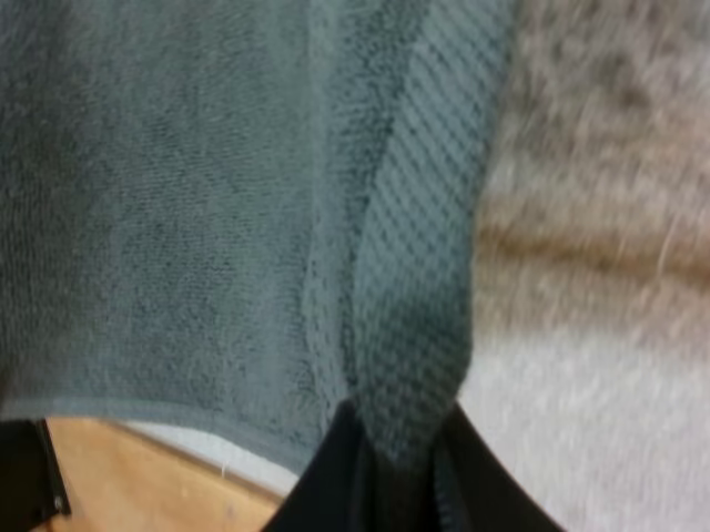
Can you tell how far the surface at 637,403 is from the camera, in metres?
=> 0.176 m.
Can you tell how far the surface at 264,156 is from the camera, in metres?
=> 0.154 m.
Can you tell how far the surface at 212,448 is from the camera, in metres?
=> 0.316 m.
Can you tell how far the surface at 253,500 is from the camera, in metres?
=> 0.309 m.
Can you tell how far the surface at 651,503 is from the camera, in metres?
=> 0.184 m.
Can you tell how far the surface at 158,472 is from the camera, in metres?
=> 0.359 m.
